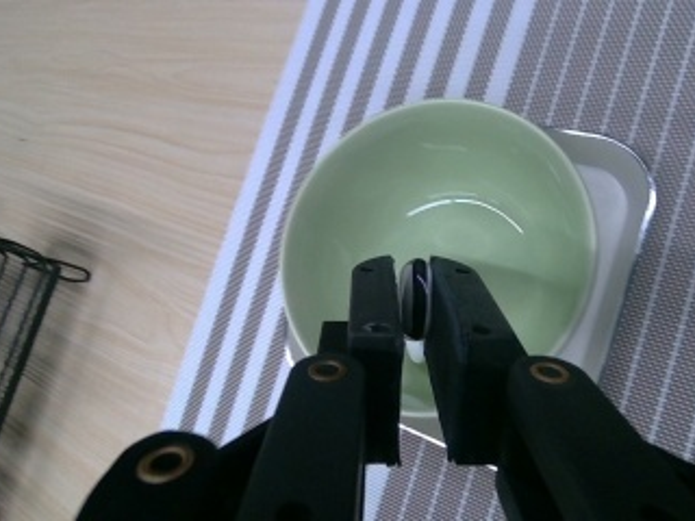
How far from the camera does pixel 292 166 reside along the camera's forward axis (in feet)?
0.974

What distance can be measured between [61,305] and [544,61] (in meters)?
0.371

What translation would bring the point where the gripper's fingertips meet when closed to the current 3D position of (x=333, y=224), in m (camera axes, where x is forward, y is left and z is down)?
(0.103, 0.019, -0.023)

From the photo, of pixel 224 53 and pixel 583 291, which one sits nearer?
pixel 583 291

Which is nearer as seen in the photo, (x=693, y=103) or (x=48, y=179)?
(x=693, y=103)

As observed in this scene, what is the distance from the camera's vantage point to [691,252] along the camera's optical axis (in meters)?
0.195

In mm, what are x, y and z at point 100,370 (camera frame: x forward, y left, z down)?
(334, 172, 77)

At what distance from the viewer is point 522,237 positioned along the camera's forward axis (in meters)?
0.213

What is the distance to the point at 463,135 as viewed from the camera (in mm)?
193

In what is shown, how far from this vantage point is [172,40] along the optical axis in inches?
14.75

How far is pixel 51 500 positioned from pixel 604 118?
41.7 cm

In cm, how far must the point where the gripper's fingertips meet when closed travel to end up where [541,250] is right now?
11.8

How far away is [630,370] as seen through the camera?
0.645 feet

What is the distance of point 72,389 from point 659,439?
0.360 m

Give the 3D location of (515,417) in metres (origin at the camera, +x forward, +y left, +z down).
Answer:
(0.067, -0.024, 0.023)

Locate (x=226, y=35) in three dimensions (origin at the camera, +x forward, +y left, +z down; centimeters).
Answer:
(34.8, 8.8, -16.5)

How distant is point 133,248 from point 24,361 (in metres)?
0.103

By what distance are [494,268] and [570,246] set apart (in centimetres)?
5.1

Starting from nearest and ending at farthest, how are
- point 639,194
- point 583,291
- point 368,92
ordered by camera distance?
point 583,291 < point 639,194 < point 368,92

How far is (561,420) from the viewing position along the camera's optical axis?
0.061m

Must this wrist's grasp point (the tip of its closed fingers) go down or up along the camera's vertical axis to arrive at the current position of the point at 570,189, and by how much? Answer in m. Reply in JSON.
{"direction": "up", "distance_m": 0.031}

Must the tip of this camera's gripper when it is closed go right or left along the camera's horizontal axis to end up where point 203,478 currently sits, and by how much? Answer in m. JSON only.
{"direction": "left", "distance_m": 0.029}

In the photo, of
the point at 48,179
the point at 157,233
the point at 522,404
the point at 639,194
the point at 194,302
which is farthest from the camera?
the point at 48,179

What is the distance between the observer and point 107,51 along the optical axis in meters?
0.410

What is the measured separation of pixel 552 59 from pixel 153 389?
30.7 centimetres

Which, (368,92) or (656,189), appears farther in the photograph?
(368,92)

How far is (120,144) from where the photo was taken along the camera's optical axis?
0.375 meters
